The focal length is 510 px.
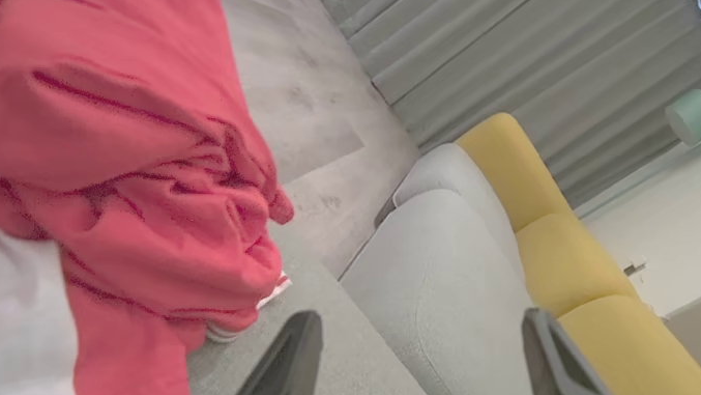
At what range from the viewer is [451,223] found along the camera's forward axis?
3.980ft

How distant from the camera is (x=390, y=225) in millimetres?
1331

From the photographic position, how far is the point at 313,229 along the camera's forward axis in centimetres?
139.7

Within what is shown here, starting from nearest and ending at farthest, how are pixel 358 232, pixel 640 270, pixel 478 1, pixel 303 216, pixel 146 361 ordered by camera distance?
pixel 146 361 → pixel 303 216 → pixel 358 232 → pixel 640 270 → pixel 478 1

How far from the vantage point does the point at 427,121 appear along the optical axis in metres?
3.641

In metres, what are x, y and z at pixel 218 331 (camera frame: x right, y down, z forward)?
(-0.064, 0.065, 0.249)

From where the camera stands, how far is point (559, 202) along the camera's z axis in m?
2.720

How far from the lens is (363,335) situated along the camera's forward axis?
15.90 inches

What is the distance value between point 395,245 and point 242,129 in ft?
2.802

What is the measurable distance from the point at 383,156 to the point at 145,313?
7.964 ft

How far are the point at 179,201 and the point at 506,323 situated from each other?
84.5 cm

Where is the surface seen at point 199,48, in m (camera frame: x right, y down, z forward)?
(-0.062, -0.061, 0.234)

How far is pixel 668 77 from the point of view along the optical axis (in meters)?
3.255

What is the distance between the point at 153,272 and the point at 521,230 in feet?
8.752

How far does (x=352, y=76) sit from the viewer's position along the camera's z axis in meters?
3.122

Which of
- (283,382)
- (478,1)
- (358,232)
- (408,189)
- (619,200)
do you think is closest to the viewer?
(283,382)

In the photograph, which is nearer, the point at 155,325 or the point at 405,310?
the point at 155,325

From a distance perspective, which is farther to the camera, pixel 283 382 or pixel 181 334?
pixel 181 334

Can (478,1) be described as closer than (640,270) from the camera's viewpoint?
No

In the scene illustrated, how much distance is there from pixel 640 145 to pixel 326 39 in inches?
86.25

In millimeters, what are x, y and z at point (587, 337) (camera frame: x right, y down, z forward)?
(706, 410, 1395)

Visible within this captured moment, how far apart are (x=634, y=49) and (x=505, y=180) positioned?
143.1 centimetres

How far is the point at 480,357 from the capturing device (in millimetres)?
693
